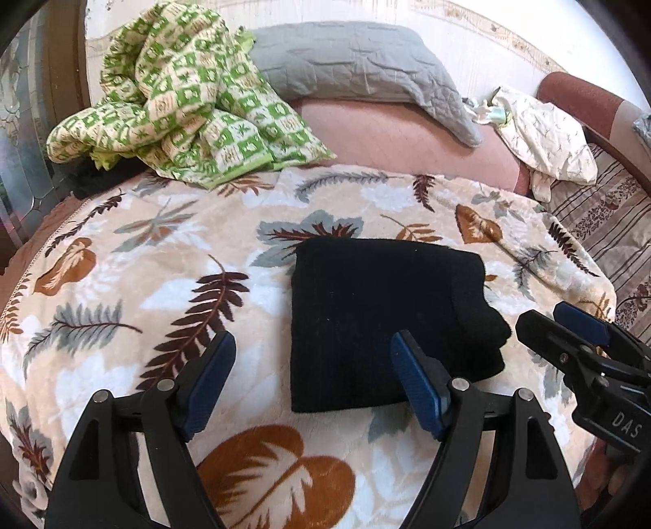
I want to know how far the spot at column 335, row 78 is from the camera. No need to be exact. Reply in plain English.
It's 421 mm away.
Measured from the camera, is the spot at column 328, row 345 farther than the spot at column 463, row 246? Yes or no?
No.
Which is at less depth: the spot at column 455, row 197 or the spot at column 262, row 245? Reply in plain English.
Pretty sure it's the spot at column 262, row 245.
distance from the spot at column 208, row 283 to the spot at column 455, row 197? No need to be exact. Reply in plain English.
~479 mm
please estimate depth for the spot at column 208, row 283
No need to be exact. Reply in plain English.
Around 262 mm.
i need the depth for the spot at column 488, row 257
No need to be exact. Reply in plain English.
It's 333 mm away.
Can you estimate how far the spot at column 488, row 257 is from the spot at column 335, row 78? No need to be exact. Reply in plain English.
approx 458 mm
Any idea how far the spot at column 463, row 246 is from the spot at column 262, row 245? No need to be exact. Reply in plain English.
Roughly 306 mm in a straight line.
